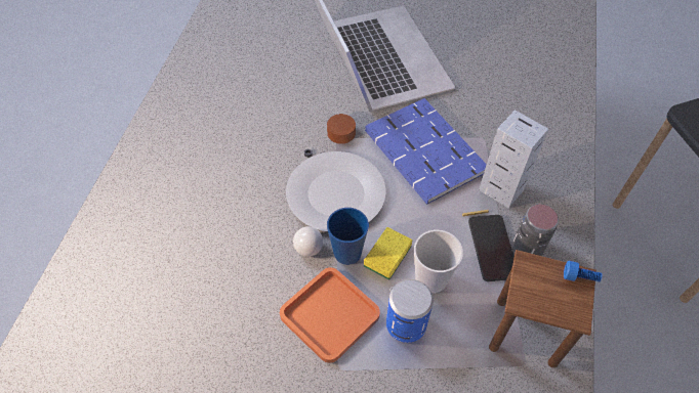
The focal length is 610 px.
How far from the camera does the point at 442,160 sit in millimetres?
1303

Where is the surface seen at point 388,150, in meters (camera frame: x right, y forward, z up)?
(0.085, 1.317, 0.098)

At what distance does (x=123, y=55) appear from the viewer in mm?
2493

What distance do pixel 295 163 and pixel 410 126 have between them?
0.267m

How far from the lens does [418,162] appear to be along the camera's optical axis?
1.300m

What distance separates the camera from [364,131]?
4.505 ft

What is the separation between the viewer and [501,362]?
3.475 ft

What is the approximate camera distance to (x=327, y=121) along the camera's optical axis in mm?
1390

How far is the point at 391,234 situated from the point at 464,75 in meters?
0.512

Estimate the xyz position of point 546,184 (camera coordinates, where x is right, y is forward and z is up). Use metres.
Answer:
(0.420, 1.289, 0.025)

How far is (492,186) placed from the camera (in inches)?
48.83

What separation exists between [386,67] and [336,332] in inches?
26.93

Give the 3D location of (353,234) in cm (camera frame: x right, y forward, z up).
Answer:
(0.7, 118.1, -7.5)

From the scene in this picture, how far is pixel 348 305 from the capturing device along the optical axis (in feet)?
3.676

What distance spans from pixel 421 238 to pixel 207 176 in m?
0.489

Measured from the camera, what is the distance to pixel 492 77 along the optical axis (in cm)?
147.6

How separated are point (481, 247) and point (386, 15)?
70.9 cm

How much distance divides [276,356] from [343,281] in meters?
0.184
